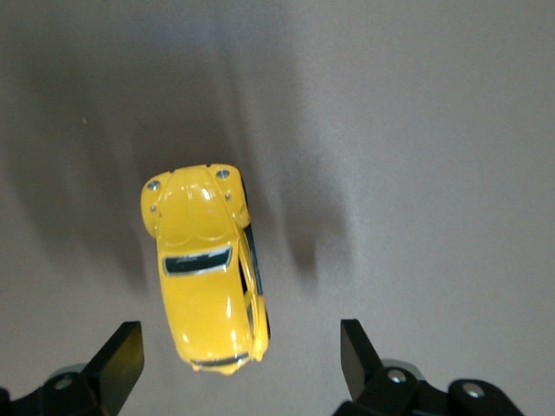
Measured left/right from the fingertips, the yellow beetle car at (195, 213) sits 1.7 cm left.
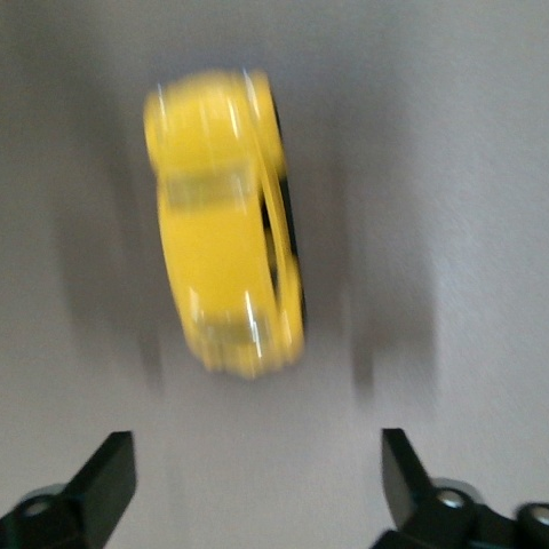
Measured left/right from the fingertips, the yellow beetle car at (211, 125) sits 1.1 cm left.
